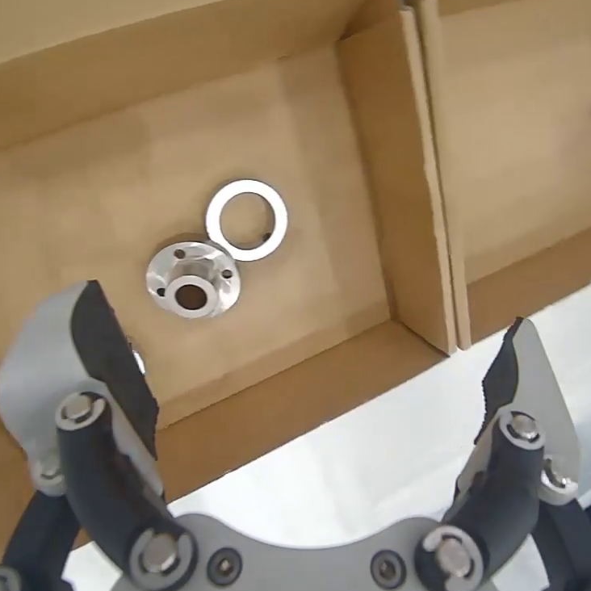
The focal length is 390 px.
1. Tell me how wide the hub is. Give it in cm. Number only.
5.5
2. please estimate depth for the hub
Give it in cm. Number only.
21.9
